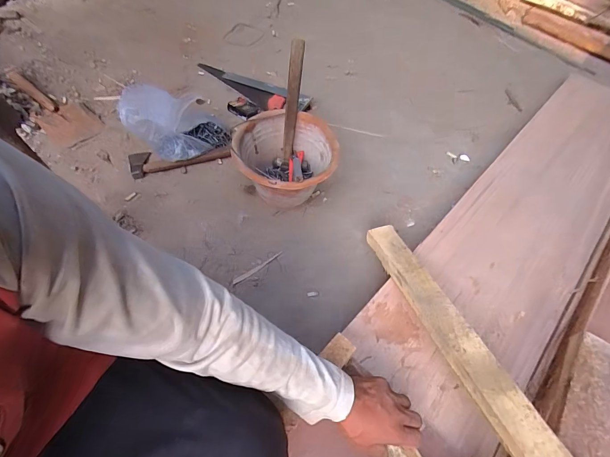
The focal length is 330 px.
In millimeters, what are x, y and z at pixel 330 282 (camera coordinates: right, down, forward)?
(60, 126, 763)

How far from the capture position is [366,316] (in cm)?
63.4

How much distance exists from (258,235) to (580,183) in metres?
0.868

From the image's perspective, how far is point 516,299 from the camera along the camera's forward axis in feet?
2.214

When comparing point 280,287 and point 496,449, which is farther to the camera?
point 280,287

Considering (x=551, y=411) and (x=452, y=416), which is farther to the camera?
(x=452, y=416)

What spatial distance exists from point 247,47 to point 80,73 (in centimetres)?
61.1

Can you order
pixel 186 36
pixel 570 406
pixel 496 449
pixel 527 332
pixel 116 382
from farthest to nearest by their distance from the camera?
pixel 186 36 → pixel 527 332 → pixel 496 449 → pixel 570 406 → pixel 116 382

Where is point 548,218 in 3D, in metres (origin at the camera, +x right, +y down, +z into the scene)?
(0.598, -0.024, 0.804)

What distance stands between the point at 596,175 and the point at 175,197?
1152 millimetres

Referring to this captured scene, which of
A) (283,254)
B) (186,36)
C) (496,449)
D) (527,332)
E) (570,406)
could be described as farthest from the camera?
(186,36)

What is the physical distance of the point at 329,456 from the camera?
1.608ft

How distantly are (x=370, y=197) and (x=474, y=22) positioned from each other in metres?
1.101

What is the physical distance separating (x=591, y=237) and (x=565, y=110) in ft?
1.642

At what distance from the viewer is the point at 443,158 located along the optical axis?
990 millimetres

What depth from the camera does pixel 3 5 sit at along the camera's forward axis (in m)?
1.290

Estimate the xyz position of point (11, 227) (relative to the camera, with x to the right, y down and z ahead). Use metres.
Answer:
(-0.169, 0.000, 0.189)

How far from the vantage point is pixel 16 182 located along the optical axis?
19.2cm

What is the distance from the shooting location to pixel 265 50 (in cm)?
132.1

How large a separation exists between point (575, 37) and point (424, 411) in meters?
1.662

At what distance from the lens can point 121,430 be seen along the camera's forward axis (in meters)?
0.318

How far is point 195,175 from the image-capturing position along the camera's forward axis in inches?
36.82
